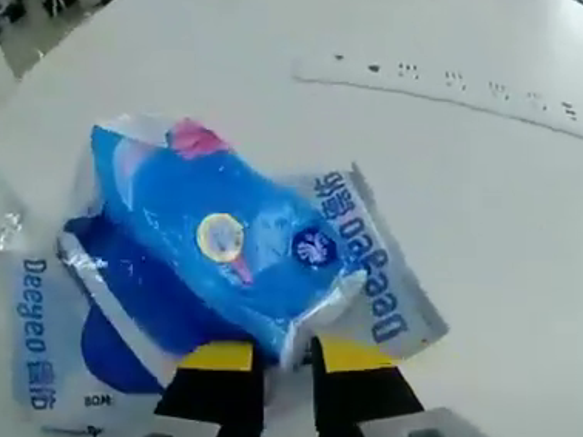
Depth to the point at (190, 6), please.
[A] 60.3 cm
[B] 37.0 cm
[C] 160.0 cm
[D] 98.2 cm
B
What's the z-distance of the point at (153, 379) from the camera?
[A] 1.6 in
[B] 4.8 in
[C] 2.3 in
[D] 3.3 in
B
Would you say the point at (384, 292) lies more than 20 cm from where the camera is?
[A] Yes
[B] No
B
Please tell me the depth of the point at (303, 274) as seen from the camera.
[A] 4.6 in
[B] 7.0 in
A
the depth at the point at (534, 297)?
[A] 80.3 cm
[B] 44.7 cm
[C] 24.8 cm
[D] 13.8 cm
D
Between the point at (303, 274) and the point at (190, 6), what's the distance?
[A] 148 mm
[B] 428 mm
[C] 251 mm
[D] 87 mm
B
